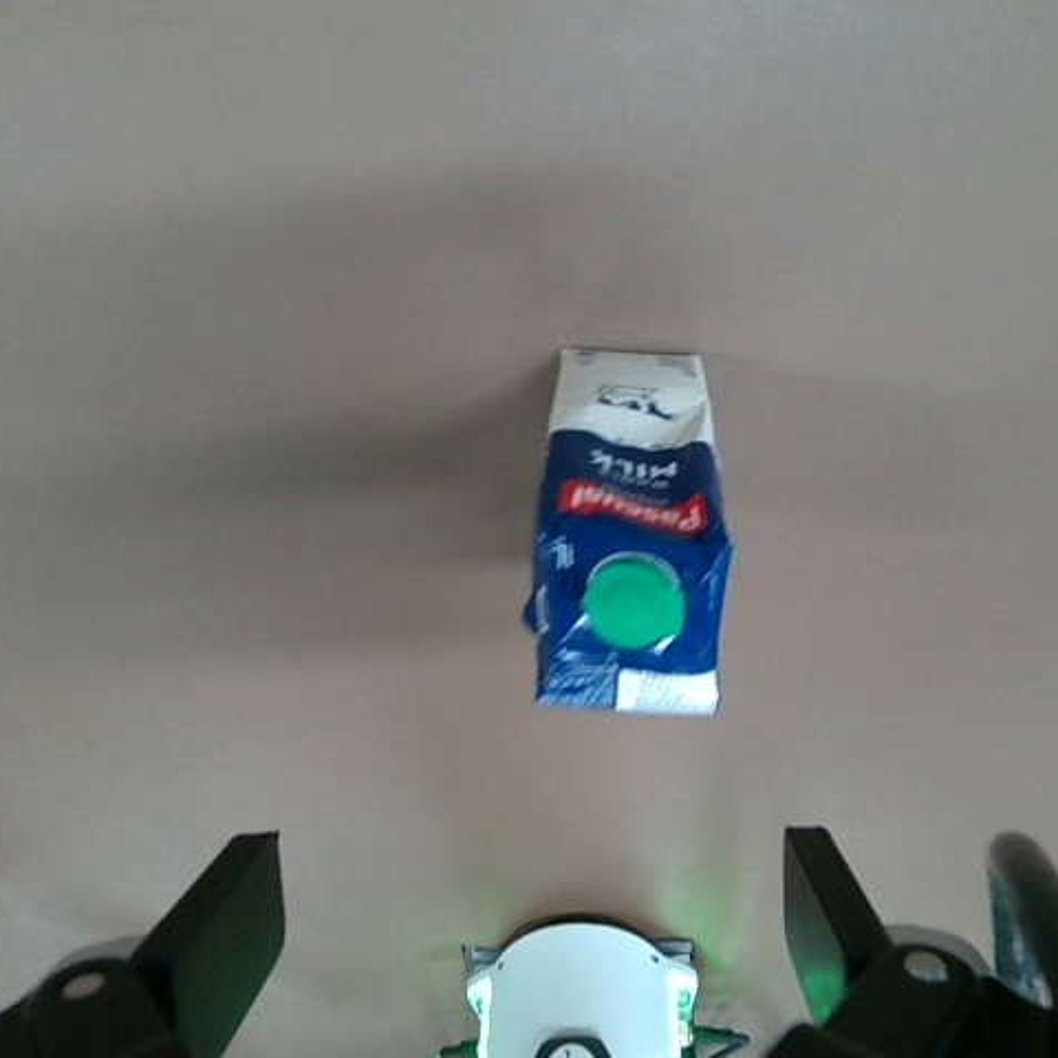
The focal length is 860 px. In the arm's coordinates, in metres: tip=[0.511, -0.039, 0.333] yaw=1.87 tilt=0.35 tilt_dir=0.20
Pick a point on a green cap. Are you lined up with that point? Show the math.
Green cap: pixel (635, 605)
Where the gripper would land: (573, 458)
Gap right in the image ≈ 0.023 m
Gap up in the image ≈ -0.029 m
Image right, in the arm's axes = (cos(yaw), sin(yaw)) = (cos(1.87), sin(1.87)) = (-0.295, 0.956)
Image up, in the arm's axes = (-sin(yaw), cos(yaw)) = (-0.956, -0.295)
Move = gap right * image right + gap up * image up = 0.023 * (-0.295, 0.956) + (-0.029) * (-0.956, -0.295) = (0.021, 0.031) m
Target = tip + move = (0.511, -0.039) + (0.021, 0.031) = (0.532, -0.008) m
Distance to move = sqrt(0.021^2 + 0.031^2) = 0.037 m
Lined up (within 0.02 m)? 0.037 >= 0.02, so no
